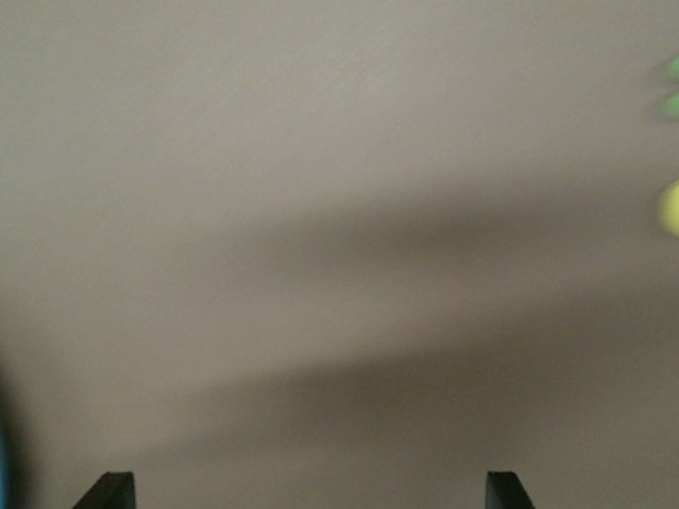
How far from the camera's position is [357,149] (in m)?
0.243

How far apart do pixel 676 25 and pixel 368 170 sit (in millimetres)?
131

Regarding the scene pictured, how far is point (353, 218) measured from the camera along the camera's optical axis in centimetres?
24.8

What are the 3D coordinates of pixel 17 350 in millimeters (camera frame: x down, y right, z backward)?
(44, -146, -270)

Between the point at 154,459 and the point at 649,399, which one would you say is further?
the point at 154,459

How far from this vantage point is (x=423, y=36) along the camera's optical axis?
233mm

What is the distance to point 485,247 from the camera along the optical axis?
0.247m

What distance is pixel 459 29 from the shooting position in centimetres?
23.2

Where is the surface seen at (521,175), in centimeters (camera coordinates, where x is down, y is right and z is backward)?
(-3.2, 7.4, -24.0)

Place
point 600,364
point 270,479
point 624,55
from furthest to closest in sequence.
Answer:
1. point 270,479
2. point 600,364
3. point 624,55

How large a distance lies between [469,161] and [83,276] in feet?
0.568

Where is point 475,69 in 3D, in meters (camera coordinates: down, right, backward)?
(-0.073, 0.054, -0.234)

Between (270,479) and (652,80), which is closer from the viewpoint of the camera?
(652,80)

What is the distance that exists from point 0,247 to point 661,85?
284mm

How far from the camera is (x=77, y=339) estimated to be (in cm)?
26.7

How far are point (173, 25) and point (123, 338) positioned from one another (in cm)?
13.5

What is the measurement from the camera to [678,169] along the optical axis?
235 millimetres

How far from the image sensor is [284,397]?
266 mm

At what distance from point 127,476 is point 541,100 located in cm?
19.7

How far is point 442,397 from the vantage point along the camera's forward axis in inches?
10.25

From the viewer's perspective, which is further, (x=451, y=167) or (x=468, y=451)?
(x=468, y=451)

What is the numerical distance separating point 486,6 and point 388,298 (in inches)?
4.83

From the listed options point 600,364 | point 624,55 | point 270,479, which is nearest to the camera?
point 624,55
